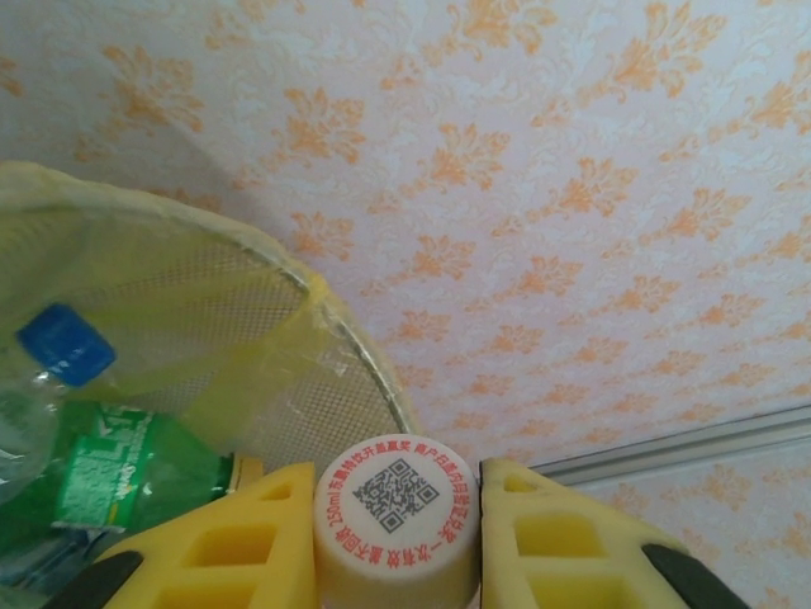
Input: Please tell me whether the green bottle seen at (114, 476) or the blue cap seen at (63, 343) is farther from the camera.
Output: The green bottle.
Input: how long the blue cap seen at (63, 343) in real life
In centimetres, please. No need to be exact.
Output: Roughly 3 cm.
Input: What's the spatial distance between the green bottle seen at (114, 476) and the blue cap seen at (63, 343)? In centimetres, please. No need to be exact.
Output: Roughly 8 cm.
